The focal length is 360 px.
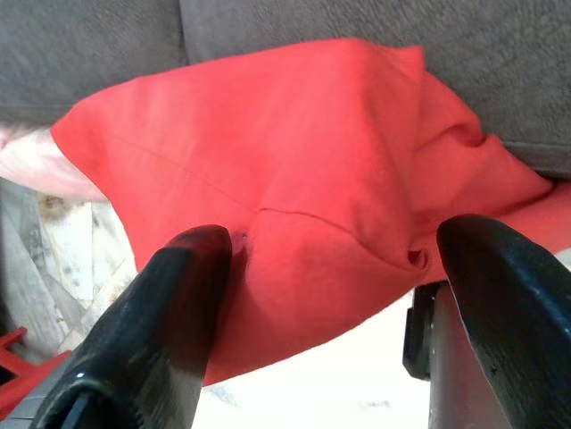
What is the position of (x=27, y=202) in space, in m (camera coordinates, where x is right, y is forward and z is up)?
(-0.796, 1.104, 0.017)

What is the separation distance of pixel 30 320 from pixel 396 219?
1.447 metres

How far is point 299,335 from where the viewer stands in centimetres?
8.0

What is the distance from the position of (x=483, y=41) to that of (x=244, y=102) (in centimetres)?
12.6

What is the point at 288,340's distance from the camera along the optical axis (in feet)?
0.269

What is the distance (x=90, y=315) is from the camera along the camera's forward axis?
1.041 metres

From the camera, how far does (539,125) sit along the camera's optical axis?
192mm

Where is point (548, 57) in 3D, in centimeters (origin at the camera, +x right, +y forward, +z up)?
(12.5, 16.9, 7.1)

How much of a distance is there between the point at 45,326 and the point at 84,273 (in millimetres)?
296

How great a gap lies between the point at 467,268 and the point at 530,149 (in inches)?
6.71

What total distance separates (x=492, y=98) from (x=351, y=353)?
54.4cm

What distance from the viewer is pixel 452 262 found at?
0.082 meters

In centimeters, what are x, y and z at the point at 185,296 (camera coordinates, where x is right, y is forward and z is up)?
(-1.8, 6.6, -1.6)

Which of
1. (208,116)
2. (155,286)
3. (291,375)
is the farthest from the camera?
(291,375)

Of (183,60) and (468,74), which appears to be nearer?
(468,74)

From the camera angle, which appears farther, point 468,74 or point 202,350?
point 468,74

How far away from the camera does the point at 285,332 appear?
0.265 ft

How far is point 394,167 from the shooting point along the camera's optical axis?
8.7 cm

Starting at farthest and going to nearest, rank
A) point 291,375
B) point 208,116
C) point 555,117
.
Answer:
1. point 291,375
2. point 555,117
3. point 208,116

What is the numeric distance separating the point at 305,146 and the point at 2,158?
29.37 inches

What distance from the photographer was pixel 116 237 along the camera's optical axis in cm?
95.6

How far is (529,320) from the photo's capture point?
62mm

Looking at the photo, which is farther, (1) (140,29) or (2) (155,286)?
(1) (140,29)
